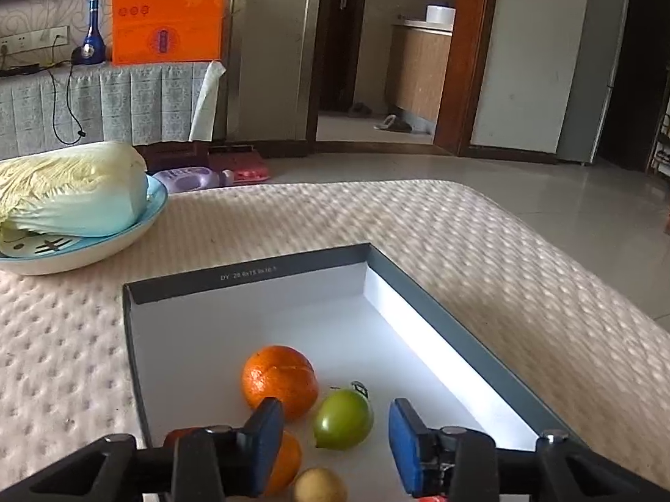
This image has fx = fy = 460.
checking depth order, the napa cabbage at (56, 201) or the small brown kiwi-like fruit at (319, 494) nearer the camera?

The small brown kiwi-like fruit

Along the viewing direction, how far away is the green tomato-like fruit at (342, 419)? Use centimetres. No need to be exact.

Approx. 21 centimetres

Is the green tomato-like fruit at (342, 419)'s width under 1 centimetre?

Nope

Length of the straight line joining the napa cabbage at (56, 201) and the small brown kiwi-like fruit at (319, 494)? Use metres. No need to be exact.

Approx. 0.32 metres

